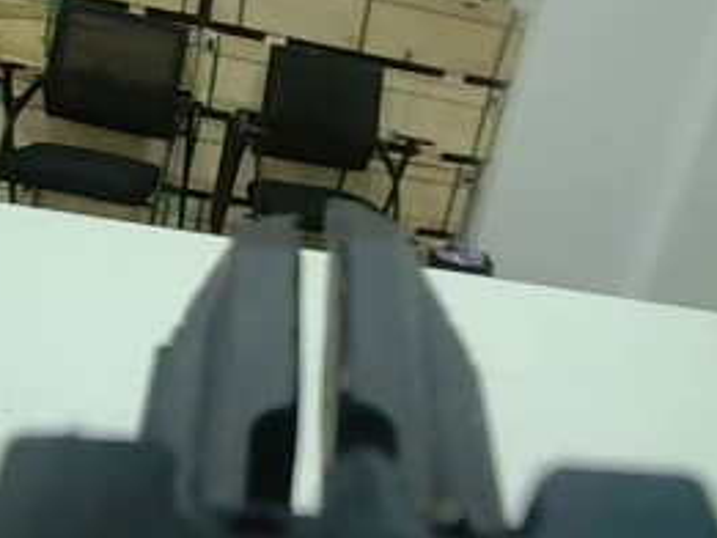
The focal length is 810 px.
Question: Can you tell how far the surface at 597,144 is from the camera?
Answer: 282.2 cm.

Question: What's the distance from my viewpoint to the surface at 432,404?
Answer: 7.8 cm.

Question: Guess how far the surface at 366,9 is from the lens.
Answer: 292.5 cm.

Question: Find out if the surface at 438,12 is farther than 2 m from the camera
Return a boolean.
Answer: True

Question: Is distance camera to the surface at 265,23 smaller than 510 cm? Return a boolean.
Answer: True

